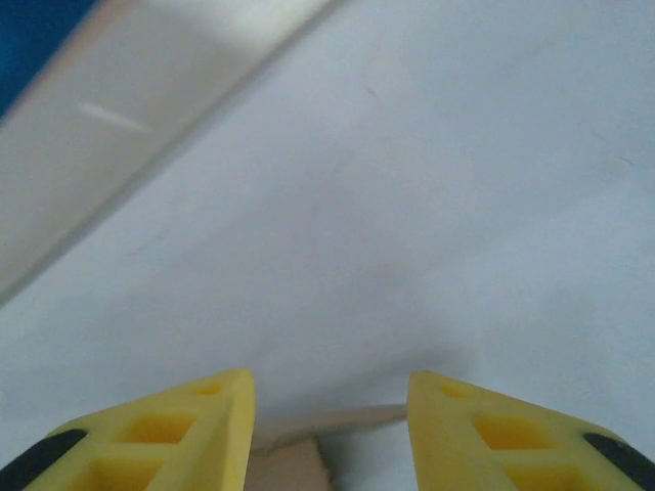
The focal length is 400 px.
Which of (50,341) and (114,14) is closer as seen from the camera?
(114,14)

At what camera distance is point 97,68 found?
34.0cm

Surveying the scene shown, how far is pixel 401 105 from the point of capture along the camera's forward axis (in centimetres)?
30.2

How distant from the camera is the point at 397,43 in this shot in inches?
12.25

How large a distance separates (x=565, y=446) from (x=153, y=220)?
1.425 ft

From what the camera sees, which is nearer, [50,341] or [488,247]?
[488,247]

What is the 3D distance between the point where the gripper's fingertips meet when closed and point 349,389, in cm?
21.1

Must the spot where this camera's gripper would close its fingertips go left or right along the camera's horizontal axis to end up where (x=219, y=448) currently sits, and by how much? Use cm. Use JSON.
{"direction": "left", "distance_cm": 2.0}

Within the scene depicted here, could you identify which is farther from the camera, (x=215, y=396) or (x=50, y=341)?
(x=50, y=341)

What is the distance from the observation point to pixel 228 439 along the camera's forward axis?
7.3 cm

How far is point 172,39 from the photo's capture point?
1.117 feet

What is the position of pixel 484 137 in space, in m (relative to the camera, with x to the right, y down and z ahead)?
(0.107, -0.072, 0.269)

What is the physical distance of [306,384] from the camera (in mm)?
311

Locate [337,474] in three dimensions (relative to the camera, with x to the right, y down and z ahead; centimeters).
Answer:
(0.8, 16.5, 28.8)

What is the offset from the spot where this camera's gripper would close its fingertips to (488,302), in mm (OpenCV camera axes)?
(102, 2, 160)

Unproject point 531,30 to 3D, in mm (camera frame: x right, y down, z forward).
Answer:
(136, -142, 263)

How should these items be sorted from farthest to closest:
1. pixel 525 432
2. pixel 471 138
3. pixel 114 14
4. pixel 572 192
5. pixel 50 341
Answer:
pixel 50 341, pixel 114 14, pixel 471 138, pixel 572 192, pixel 525 432

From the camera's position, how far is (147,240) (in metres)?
0.43

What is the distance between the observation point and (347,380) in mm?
294

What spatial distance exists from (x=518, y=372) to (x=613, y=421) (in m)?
0.05

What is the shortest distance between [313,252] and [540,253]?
162 millimetres

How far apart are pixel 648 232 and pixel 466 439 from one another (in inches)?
8.73

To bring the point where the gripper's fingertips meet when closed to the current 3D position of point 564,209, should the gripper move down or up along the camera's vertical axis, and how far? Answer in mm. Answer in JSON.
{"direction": "up", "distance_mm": 55}

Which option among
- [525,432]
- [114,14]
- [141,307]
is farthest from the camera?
[141,307]

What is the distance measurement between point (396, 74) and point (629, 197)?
0.18 m

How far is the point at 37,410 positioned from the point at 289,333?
0.39m

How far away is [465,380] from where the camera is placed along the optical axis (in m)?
0.25
